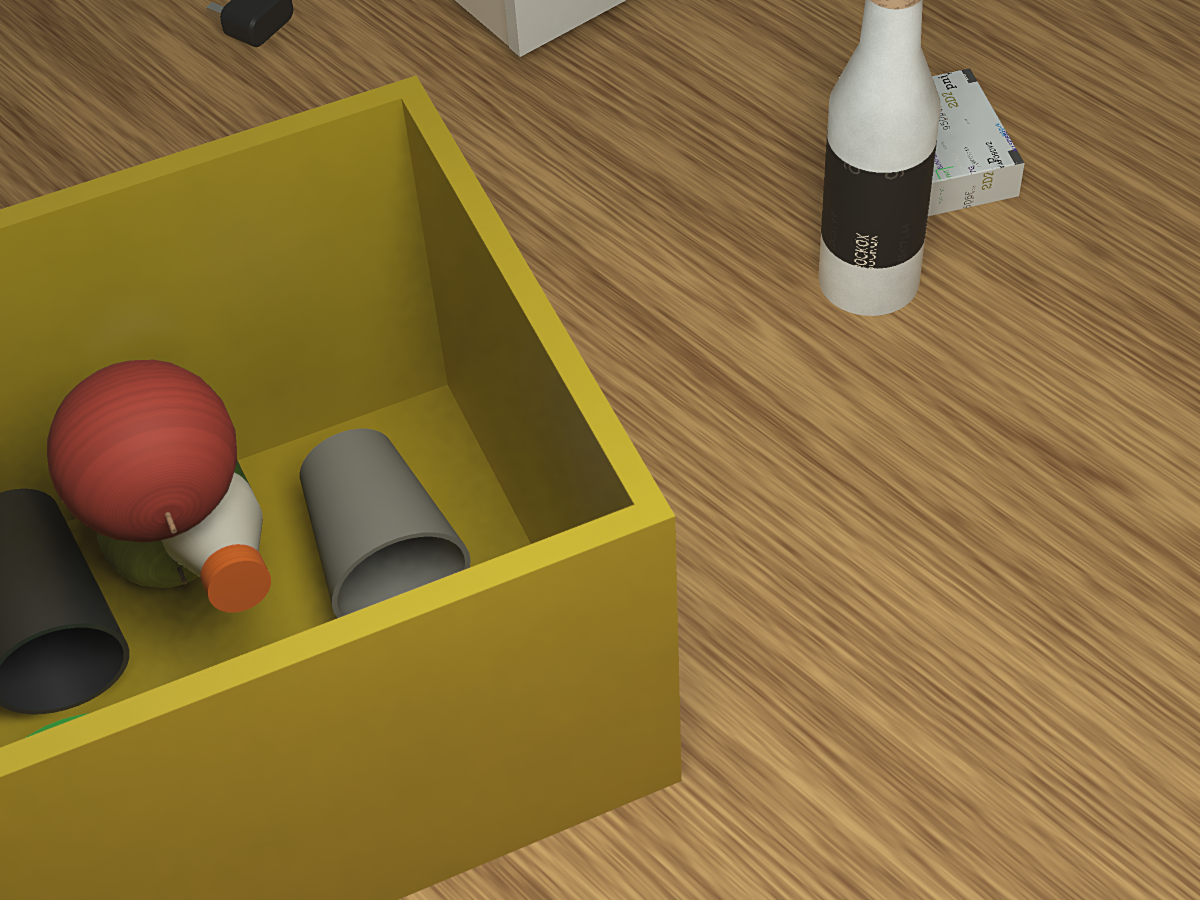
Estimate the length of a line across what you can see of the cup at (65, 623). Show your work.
True size ≈ 9.9 cm
Opposite edges: (65, 518), (65, 709)
Apparent size = 709 − 518 = 191 px
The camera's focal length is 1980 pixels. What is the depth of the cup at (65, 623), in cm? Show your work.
Distance from the camera = focal length × true size ÷ apparent size = 1980 × 9.9 ÷ 191 = 102.6 cm
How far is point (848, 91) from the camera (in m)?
1.054
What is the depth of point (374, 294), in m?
1.062
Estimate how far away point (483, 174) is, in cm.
125.1
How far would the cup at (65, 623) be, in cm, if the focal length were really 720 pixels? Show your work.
Distance from the camera = focal length × true size ÷ apparent size = 720 × 9.9 ÷ 191 = 37.3 cm
